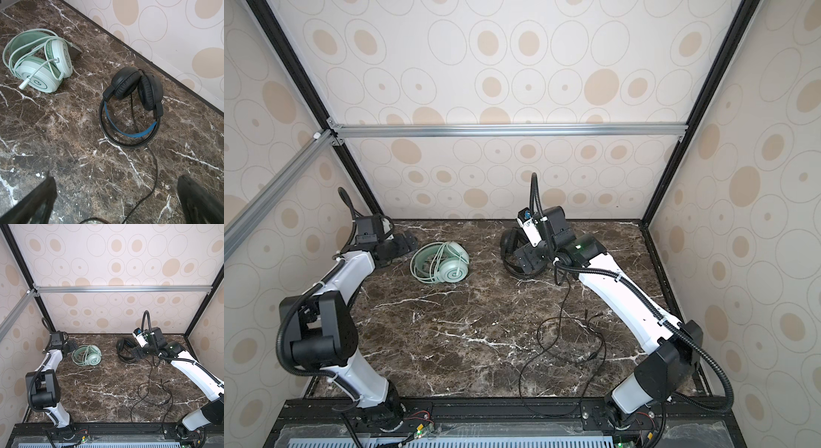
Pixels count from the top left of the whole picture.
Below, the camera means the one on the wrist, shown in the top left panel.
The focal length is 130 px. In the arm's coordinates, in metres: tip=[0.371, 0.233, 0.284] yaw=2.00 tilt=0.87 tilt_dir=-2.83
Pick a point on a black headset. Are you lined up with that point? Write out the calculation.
Black headset: at (132, 104)
Spot straight below the gripper: (102, 170)
Error right in the image ≈ 0.092 m
Error up in the image ≈ 0.187 m
Image right, in the arm's axes = (cos(yaw), sin(yaw)) = (cos(2.00), sin(2.00)) = (-0.416, 0.909)
Image up, in the arm's axes = (-sin(yaw), cos(yaw)) = (-0.909, -0.416)
Move = error right · image right + error up · image up = 0.092 · (-0.416, 0.909) + 0.187 · (-0.909, -0.416) = (-0.208, 0.006) m
Target = tip + move = (0.371, 0.233) + (-0.208, 0.006) = (0.163, 0.239) m
Distance to move = √((-0.208)² + 0.006²) = 0.208 m
Lined up (within 0.02 m)? 0.208 ≥ 0.02, so no
